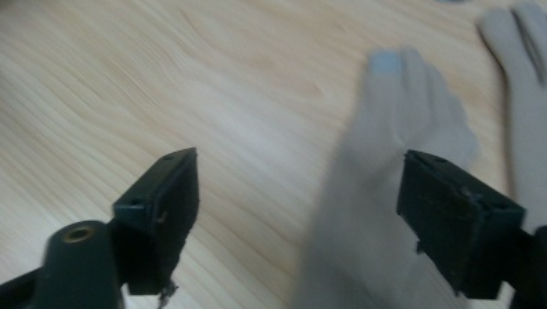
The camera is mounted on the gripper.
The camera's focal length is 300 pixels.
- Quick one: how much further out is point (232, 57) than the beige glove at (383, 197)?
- Roughly 56 millimeters
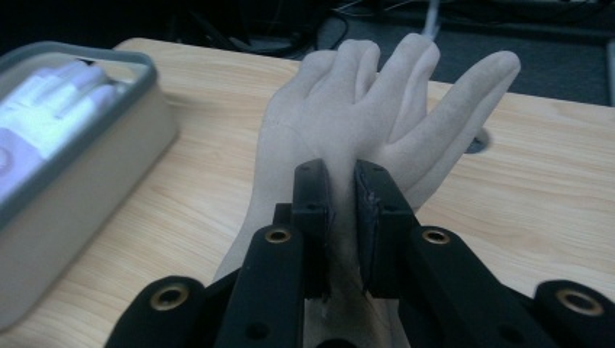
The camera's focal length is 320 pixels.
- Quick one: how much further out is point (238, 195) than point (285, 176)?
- Roughly 192 millimeters
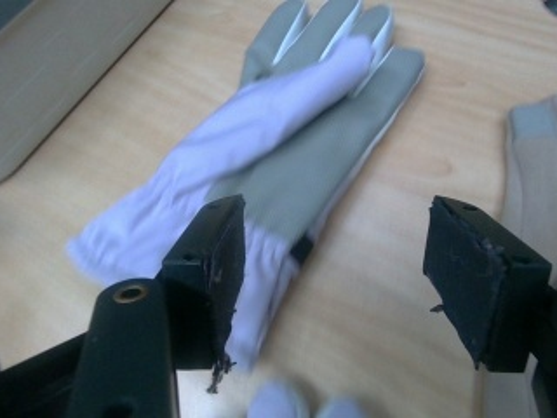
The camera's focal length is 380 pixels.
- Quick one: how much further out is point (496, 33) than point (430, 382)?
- Roughly 79 millimeters
